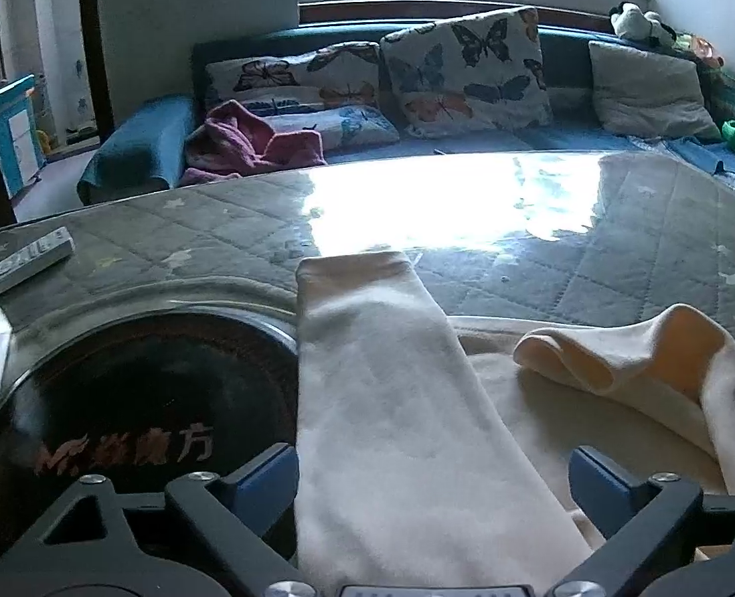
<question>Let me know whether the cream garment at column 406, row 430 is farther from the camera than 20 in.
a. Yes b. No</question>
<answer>b</answer>
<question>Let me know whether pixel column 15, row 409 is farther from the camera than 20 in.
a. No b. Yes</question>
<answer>a</answer>
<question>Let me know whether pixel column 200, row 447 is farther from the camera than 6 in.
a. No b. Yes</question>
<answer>b</answer>
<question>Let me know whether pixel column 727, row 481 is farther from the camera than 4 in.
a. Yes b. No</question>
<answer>a</answer>
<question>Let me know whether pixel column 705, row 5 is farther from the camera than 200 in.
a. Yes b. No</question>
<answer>b</answer>
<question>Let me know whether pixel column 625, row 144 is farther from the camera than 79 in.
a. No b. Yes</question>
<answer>a</answer>
